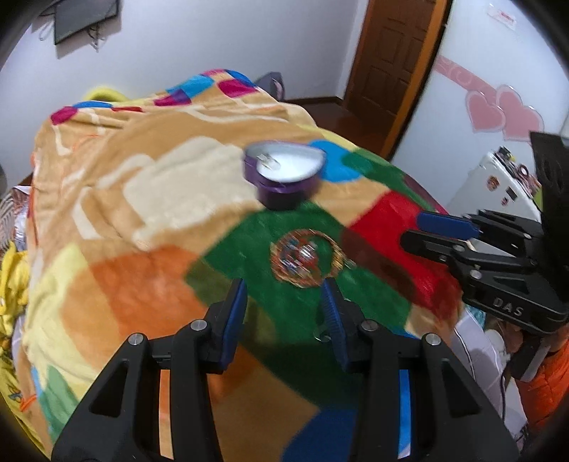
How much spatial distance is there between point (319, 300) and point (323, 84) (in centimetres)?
215.3

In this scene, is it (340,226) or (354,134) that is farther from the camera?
(354,134)

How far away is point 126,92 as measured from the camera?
2.772ft

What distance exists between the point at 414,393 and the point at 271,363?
0.096 metres

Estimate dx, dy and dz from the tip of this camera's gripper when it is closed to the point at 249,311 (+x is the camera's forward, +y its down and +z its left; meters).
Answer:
(0.021, 0.026, 0.026)

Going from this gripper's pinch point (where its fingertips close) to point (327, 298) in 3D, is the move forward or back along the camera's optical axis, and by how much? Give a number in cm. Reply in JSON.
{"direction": "back", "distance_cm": 2.7}

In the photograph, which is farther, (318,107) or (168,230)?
(318,107)

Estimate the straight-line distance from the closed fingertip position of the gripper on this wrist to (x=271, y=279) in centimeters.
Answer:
4.6

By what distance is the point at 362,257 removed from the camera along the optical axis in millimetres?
197

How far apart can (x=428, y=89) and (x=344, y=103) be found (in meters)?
1.287

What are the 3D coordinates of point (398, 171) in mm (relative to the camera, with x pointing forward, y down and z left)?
(325, -97, -192)

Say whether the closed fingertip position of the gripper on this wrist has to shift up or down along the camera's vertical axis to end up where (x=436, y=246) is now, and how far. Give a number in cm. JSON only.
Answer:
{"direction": "up", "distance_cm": 2.3}

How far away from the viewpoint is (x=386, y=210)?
0.232m

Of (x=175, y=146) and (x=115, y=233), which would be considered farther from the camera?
(x=175, y=146)

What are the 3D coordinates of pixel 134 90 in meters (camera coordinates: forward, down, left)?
(0.874, -0.831, 0.902)

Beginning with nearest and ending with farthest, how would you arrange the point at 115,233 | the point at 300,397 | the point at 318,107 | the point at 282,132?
the point at 300,397
the point at 115,233
the point at 282,132
the point at 318,107

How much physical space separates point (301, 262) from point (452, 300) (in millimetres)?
179

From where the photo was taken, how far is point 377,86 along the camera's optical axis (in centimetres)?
150.2

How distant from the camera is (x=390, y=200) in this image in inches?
9.63

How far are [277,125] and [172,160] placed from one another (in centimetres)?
19.2

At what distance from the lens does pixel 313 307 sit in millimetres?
159

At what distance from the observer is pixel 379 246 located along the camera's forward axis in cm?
20.5

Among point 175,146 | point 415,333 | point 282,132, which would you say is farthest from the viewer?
point 282,132

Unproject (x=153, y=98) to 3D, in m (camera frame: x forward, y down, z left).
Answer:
(0.552, -0.447, 0.450)

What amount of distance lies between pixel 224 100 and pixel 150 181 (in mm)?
476

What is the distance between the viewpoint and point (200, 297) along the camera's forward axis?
0.483ft

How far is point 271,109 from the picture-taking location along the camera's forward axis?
1.591ft
